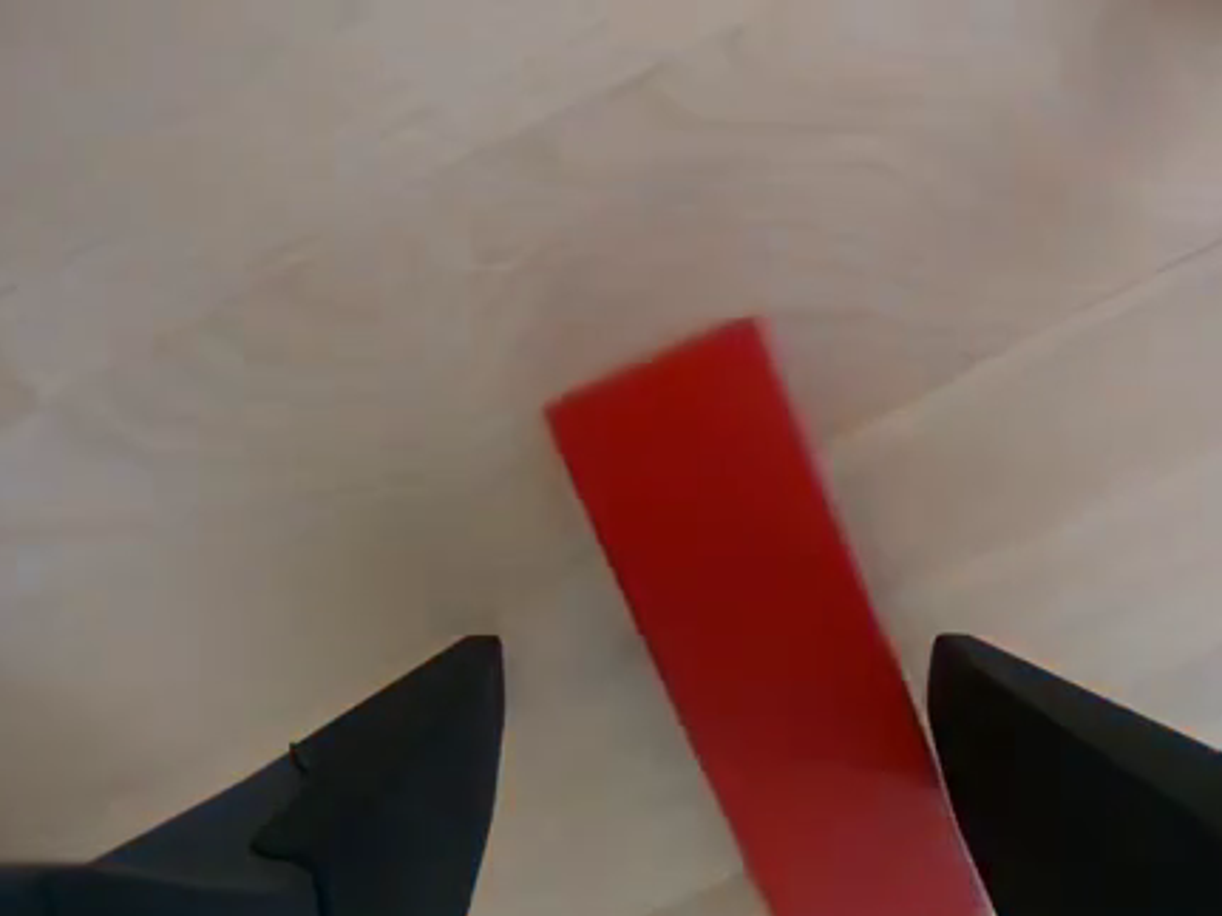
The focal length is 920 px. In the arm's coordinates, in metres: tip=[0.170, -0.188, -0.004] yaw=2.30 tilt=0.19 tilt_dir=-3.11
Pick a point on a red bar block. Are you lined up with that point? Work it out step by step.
Red bar block: pixel (749, 639)
Where the gripper would land: (697, 674)
Offset right in the image ≈ 0.007 m
Offset up in the image ≈ 0.005 m
Image right, in the arm's axes = (cos(yaw), sin(yaw)) = (cos(2.30), sin(2.30)) = (-0.666, 0.746)
Image up, in the arm's axes = (-sin(yaw), cos(yaw)) = (-0.746, -0.666)
Move = offset right × image right + offset up × image up = 0.007 × (-0.666, 0.746) + 0.005 × (-0.746, -0.666) = (-0.008, 0.002) m
Target = tip + move = (0.170, -0.188) + (-0.008, 0.002) = (0.162, -0.186) m
Length of the move = √((-0.008)² + 0.002²) = 0.008 m
Lined up (within 0.02 m)? 0.008 < 0.02, so yes
